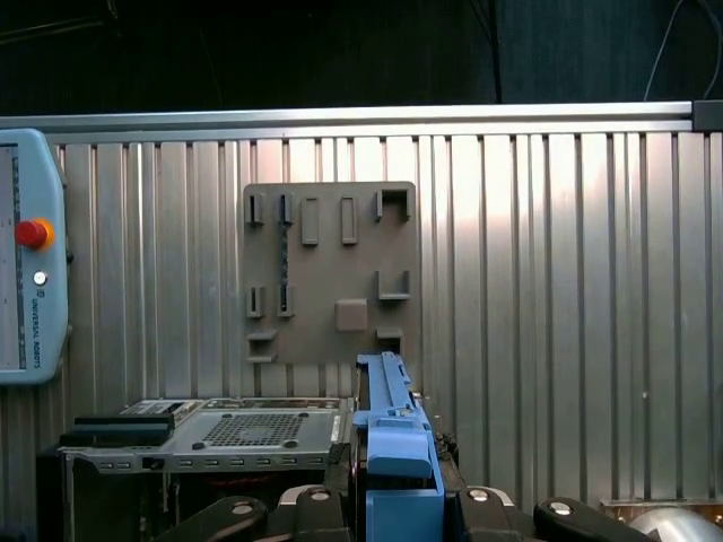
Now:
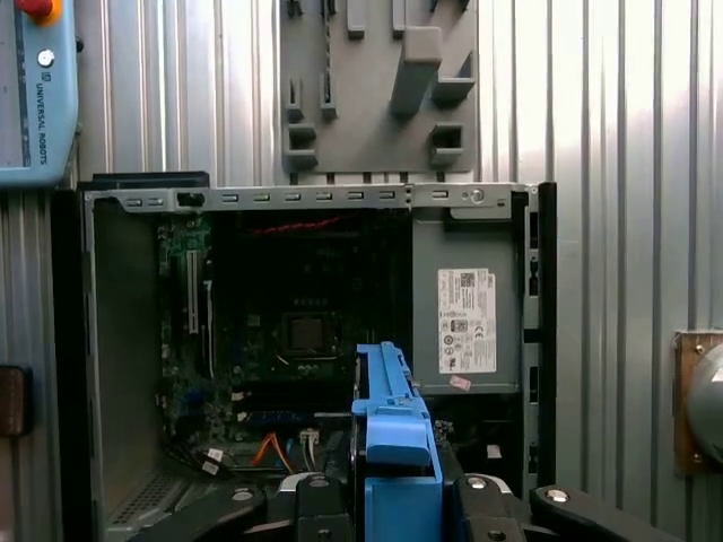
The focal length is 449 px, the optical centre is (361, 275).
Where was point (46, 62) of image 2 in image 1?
[41, 281]
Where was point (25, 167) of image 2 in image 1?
[21, 369]
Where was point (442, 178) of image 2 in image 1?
hidden
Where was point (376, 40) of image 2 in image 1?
[328, 250]
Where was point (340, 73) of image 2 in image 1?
[297, 280]
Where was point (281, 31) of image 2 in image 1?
[245, 240]
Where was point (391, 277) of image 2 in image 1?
hidden
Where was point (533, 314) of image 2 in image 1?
out of view
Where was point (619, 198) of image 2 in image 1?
[547, 385]
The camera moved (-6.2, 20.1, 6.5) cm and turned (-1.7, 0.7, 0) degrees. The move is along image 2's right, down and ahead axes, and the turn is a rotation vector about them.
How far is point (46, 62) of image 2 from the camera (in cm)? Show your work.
Match in image 1: (41, 281)
Lens distortion: small
Corrected for the turn = (41, 281) rotated by (1.7, -0.7, 0) degrees = (33, 268)
Parallax in y = 268 - 62 = 206 px
Pixels from centre = 268 - 275 = -7 px
Depth = (focal length * move down - pixels from centre * move ahead) / parallax = (449 * 20.1 - (-7) * 6.5) / 206 = (9024.9 - (-45.5)) / 206 = 9070.4 / 206 = 44.0 cm
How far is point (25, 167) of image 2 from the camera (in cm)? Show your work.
Match in image 1: (21, 369)
Lens distortion: small
Corrected for the turn = (21, 369) rotated by (1.7, -0.7, 0) degrees = (14, 356)
Parallax in y = 356 - 167 = 189 px
Pixels from centre = 356 - 275 = 81 px
Depth = (focal length * move down - pixels from centre * move ahead) / parallax = (449 * 20.1 - 81 * 6.5) / 189 = (9024.9 - 526.5) / 189 = 8498.4 / 189 = 45.0 cm
